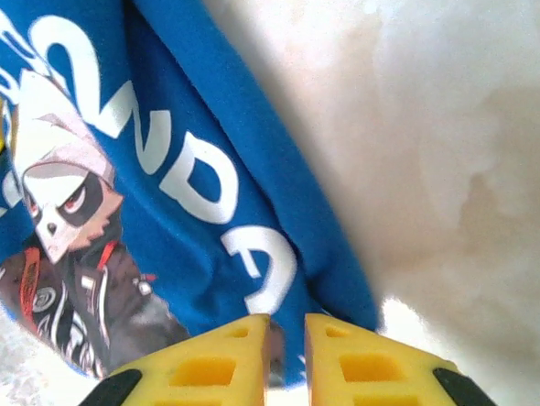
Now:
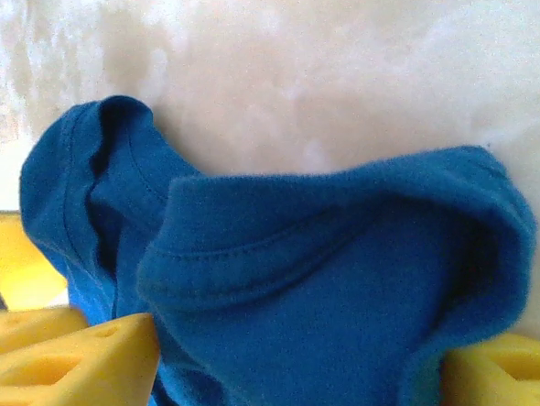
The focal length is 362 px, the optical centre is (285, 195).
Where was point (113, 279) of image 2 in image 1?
out of view
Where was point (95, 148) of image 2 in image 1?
out of view
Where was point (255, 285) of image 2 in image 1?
out of view
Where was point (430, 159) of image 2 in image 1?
out of view
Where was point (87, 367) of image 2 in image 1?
on the gripper
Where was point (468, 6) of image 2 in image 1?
out of view
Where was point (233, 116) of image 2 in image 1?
out of view
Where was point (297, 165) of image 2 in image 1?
out of view
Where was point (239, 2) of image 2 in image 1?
out of view
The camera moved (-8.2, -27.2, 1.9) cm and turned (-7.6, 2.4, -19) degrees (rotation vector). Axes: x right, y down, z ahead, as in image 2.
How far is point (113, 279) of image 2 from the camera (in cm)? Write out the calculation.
Match in image 1: out of view, so can't triangulate
Depth ≈ 13.7 cm
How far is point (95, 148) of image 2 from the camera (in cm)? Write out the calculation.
Match in image 1: out of view, so can't triangulate
Depth ≈ 13.7 cm
